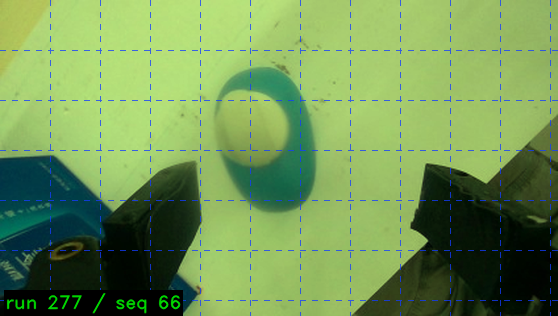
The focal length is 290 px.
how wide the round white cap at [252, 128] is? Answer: roughly 1.3 in
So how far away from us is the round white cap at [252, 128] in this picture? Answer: roughly 4.8 in
